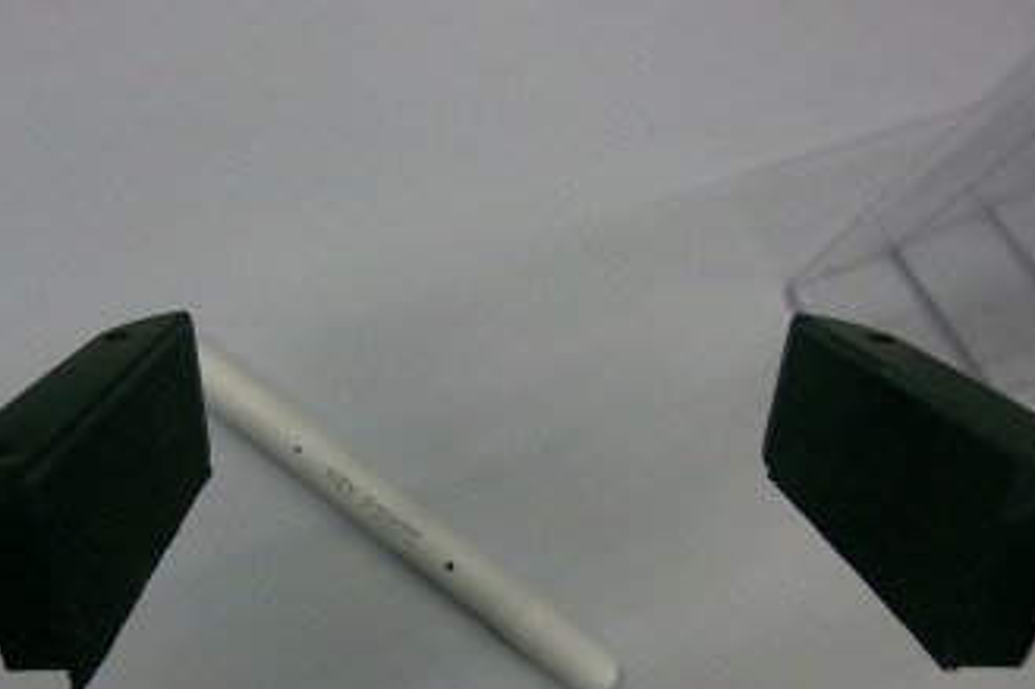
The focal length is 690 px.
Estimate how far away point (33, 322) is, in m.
0.200
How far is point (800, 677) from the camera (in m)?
0.174
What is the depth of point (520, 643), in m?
0.171
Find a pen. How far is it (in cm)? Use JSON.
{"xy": [404, 526], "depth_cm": 17.5}
